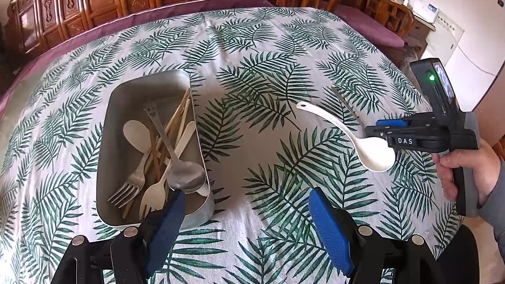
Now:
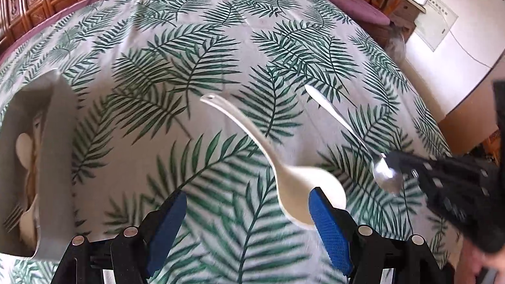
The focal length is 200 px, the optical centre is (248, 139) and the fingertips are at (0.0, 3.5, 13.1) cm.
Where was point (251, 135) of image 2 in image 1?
[337, 127]
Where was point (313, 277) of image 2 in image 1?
[381, 213]
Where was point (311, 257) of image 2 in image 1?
[379, 201]
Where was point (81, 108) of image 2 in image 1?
[197, 106]
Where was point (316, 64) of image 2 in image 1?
[361, 86]
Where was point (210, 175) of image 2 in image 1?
[317, 152]
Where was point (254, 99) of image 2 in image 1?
[330, 108]
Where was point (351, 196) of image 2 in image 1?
[393, 166]
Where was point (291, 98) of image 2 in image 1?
[351, 108]
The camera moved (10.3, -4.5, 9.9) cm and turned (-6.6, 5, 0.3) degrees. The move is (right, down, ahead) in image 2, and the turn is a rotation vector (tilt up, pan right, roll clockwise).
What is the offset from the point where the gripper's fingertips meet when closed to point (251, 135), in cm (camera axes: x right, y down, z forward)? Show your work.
Same point in image 1: (337, 127)
Lens distortion: too large to triangulate
Depth by eye ≈ 18.8 cm
Right of the camera = (x - centre x) × depth / focal length = (251 - 248) × 18.8 / 200 = 0.3 cm
Down from the camera = (y - centre y) × depth / focal length = (135 - 139) × 18.8 / 200 = -0.4 cm
Offset = (right, down, depth) - fingertips = (0.3, -0.4, 18.8) - (0.0, 3.5, 13.1) = (0.3, -3.9, 5.7) cm
If I closed now, would that point be between the fingertips? no
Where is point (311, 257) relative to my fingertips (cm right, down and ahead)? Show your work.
Same point in image 1: (379, 201)
Lens distortion: significant, but it mostly cancels in the depth
Without the rotation = (379, 201) rotated by (6.6, -5, -0.3) degrees = (352, 174)
Disparity in y = 174 - 257 = -83 px
Pixels from centre = 174 - 139 = 35 px
Depth = (focal length × move down - pixels from centre × move ahead) / disparity = (200 × (-4.5) - 35 × 9.9) / (-83) = (-900 - 346.5) / (-83) = -1246.5 / (-83) = 15.0 cm
Right of the camera ≈ 5.7 cm
Down from the camera ≈ 10.5 cm
Offset = (right, down, depth) - fingertips = (5.7, 10.5, 15.0) - (0.0, 3.5, 13.1) = (5.7, 7.0, 1.9) cm
If I closed now, would that point be between the fingertips? no
